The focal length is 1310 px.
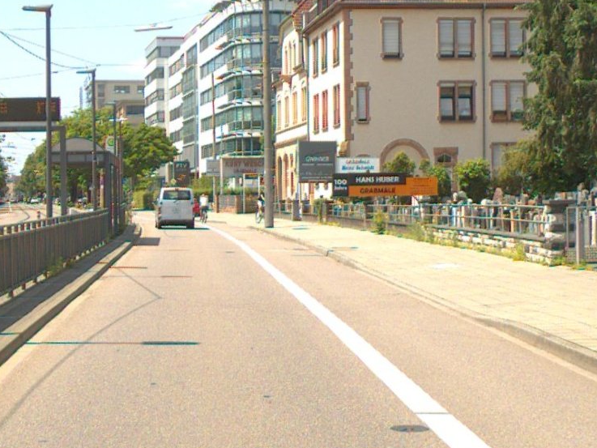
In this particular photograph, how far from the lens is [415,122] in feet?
239

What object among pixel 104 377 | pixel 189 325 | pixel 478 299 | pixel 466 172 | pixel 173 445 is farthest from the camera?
pixel 466 172

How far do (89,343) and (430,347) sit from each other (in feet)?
11.4

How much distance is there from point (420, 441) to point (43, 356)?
16.6ft

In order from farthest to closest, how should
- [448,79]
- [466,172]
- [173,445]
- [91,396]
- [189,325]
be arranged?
[448,79], [466,172], [189,325], [91,396], [173,445]

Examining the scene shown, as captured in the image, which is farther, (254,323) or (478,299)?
(478,299)

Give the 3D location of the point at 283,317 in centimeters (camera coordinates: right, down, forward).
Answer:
(-20, 115, 1681)

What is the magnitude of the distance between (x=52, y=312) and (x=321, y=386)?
638 cm

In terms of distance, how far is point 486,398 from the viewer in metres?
9.93

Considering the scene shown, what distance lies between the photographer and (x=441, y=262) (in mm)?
29286

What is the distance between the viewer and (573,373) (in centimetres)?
1157

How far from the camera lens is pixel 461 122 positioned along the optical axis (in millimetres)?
73356

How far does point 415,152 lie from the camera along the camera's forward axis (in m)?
72.8

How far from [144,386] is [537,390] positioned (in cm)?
309

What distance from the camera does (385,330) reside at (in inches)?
596

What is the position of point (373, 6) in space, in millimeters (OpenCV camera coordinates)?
(4169, -11466, 72407)

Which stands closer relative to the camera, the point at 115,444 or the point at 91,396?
the point at 115,444

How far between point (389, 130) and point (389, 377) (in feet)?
204

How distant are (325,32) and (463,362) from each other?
65978 millimetres

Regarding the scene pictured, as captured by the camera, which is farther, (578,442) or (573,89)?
(573,89)

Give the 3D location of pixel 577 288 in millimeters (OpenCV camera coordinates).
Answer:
(4304, 949, 20435)

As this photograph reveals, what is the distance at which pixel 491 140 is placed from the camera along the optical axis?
73.4 metres

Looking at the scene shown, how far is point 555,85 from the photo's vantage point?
32193 mm
